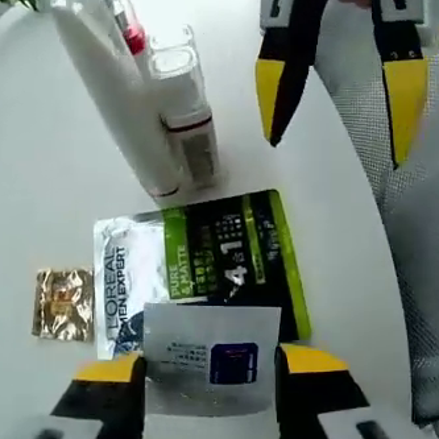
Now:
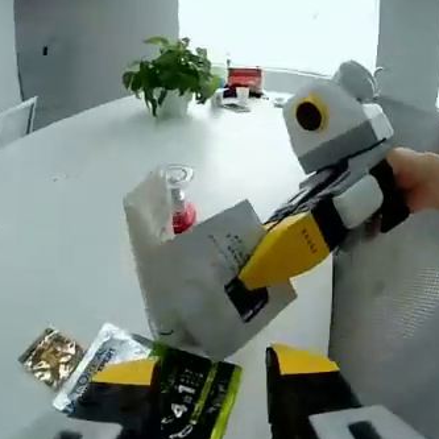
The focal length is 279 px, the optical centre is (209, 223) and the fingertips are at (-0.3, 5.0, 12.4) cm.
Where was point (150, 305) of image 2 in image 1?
[140, 164]
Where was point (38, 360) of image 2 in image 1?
[52, 318]
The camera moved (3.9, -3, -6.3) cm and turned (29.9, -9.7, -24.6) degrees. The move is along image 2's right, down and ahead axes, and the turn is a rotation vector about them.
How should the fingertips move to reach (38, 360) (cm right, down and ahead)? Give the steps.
In image 1: (52, 318)
Lens distortion: too large to triangulate
Estimated depth ≈ 23.8 cm
Right of the camera ≈ -18.8 cm
Down from the camera ≈ 15.2 cm
From the fingertips = (right, down, depth) - fingertips = (-18.8, 15.2, 23.8) - (-0.3, 5.0, 12.4) = (-18.5, 10.2, 11.4) cm
Would the fingertips close on that exact spot? no
